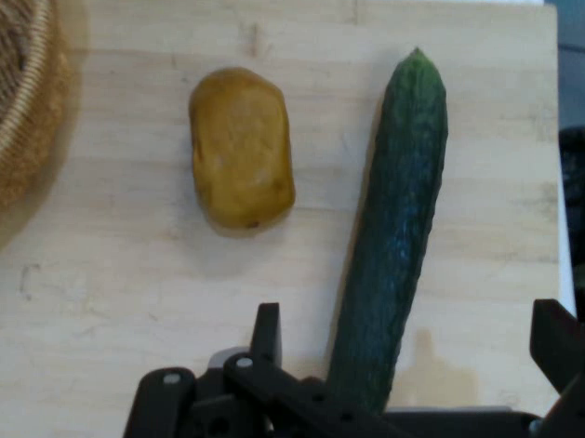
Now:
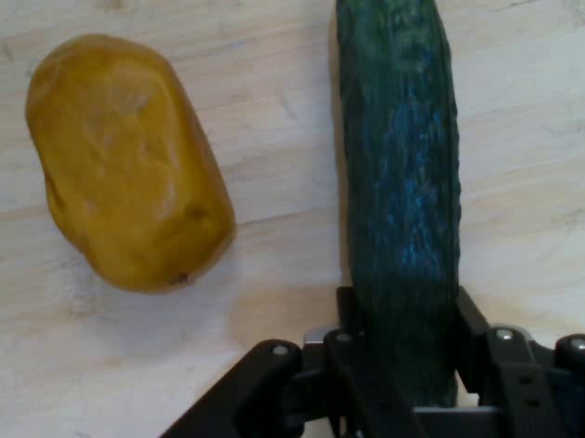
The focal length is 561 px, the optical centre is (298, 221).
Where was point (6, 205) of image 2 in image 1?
[148, 158]
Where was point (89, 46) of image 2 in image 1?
[242, 74]
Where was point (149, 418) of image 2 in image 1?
[201, 317]
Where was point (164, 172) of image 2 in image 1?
[266, 155]
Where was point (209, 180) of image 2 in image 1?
[289, 169]
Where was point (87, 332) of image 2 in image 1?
[177, 251]
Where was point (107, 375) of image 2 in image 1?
[181, 281]
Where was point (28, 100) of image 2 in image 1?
[197, 95]
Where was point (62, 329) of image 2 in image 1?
[161, 245]
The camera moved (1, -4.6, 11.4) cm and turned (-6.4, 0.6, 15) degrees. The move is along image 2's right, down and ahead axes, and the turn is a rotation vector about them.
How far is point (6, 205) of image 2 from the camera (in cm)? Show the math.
In image 1: (148, 158)
Lens distortion: small
Corrected for the turn = (148, 158) rotated by (6.4, -0.6, -15) degrees = (120, 137)
Shift in x = 120 - 6 = 114 px
Pixels from centre = 120 - 298 = -178 px
Depth = (focal length × move right - pixels from centre × move ahead) / shift = (561 × 1 - (-178) × 11.4) / 114 = (561 - (-2029.2)) / 114 = 2590.2 / 114 = 22.7 cm
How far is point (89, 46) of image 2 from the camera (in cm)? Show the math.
In image 1: (242, 74)
Lens distortion: small
Corrected for the turn = (242, 74) rotated by (6.4, -0.6, -15) degrees = (188, 27)
Shift in x = 188 - 89 = 99 px
Pixels from centre = 188 - 298 = -110 px
Depth = (focal length × move right - pixels from centre × move ahead) / shift = (561 × 1 - (-110) × 11.4) / 99 = (561 - (-1254)) / 99 = 1815 / 99 = 18.3 cm
